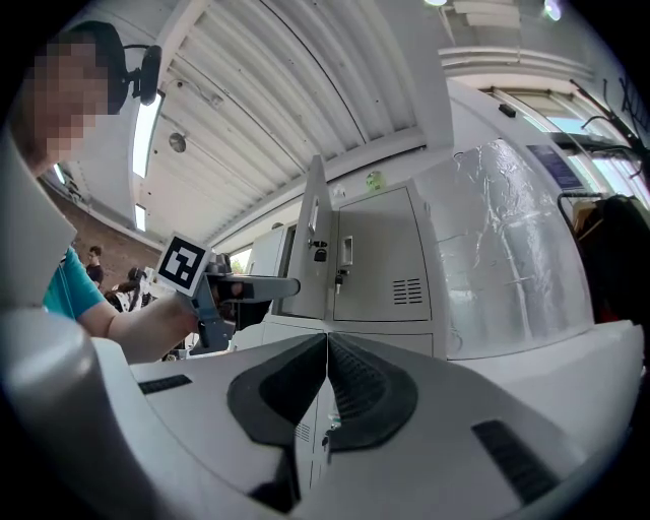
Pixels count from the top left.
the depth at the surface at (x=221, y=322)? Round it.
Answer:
17 cm
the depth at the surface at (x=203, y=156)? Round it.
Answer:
131 cm
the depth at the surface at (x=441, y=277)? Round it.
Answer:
31 cm
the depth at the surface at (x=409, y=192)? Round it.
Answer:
44 cm
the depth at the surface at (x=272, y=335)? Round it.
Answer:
53 cm
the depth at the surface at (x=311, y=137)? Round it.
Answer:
123 cm
